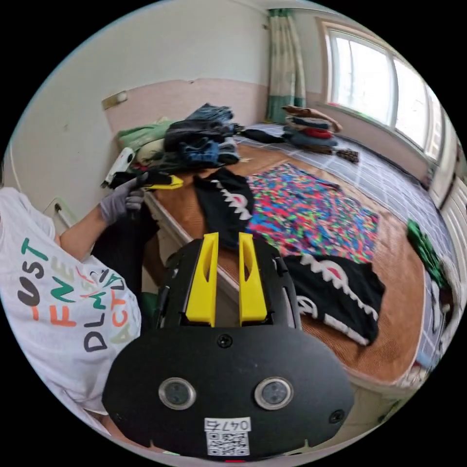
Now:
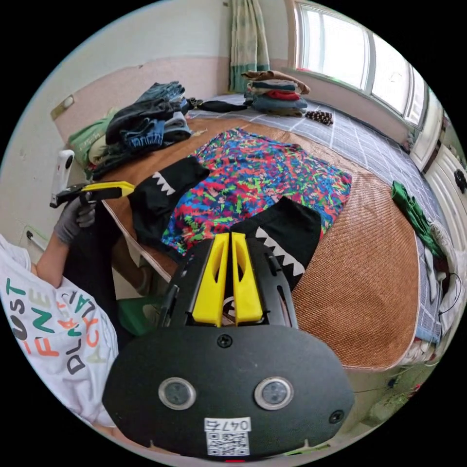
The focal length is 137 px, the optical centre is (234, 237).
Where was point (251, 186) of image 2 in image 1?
[306, 217]
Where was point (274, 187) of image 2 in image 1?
[324, 219]
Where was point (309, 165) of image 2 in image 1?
[347, 204]
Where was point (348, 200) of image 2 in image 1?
[375, 236]
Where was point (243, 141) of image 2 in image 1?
[295, 176]
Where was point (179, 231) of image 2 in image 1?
hidden
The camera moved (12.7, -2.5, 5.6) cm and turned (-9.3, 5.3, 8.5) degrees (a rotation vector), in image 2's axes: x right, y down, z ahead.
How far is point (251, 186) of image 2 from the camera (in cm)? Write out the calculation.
Match in image 1: (306, 217)
Lens distortion: too large to triangulate
Estimated depth ~ 31.8 cm
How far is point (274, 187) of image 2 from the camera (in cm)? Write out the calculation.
Match in image 1: (324, 219)
Lens distortion: too large to triangulate
Estimated depth ~ 31.9 cm
